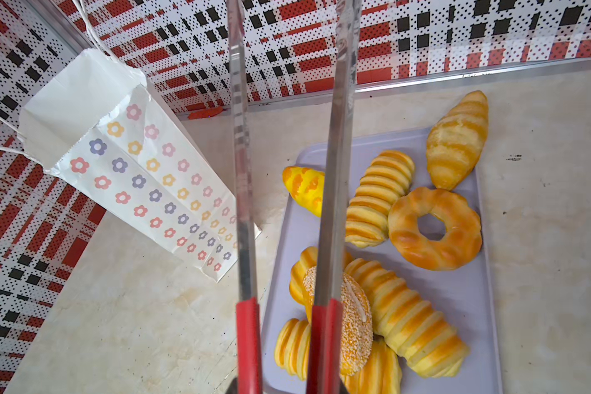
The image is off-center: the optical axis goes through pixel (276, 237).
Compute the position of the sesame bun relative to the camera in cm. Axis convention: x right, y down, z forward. (7.0, 6.9, 27.5)
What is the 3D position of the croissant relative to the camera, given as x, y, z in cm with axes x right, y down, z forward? (21.4, -11.6, 35.1)
